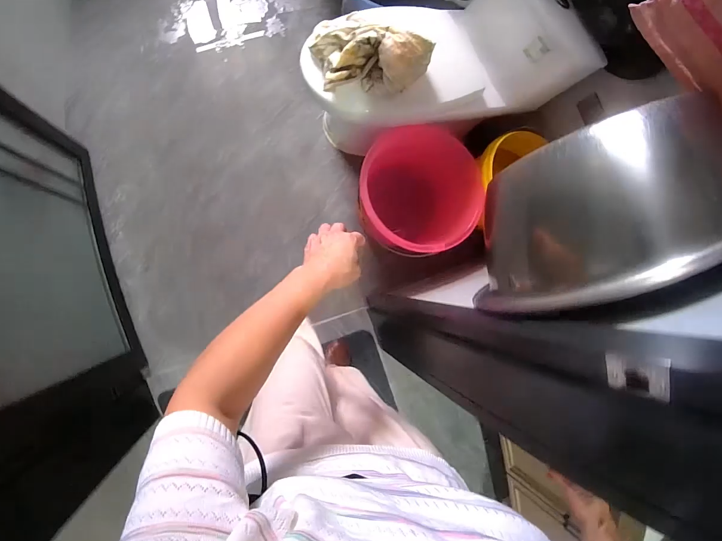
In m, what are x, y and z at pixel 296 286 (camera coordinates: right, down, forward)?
(-0.072, 0.018, 0.407)

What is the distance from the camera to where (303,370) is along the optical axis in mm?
623

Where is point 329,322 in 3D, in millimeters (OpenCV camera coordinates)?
(-101, 168, 1169)

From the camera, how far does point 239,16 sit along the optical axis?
1944 mm

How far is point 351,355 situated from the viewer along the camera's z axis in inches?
45.35

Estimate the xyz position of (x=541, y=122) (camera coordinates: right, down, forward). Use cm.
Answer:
(56.9, -45.3, 98.0)

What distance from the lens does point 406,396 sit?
1288mm

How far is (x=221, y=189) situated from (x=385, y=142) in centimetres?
56.0

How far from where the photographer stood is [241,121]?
3.664 ft

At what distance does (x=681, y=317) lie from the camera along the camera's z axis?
0.26m

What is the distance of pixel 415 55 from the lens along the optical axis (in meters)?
0.68

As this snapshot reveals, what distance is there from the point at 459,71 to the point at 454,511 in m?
0.92

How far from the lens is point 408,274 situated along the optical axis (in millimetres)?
1341

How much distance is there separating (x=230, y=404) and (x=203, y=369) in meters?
0.04

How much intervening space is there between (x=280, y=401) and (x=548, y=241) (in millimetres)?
468

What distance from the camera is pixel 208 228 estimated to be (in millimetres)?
1108
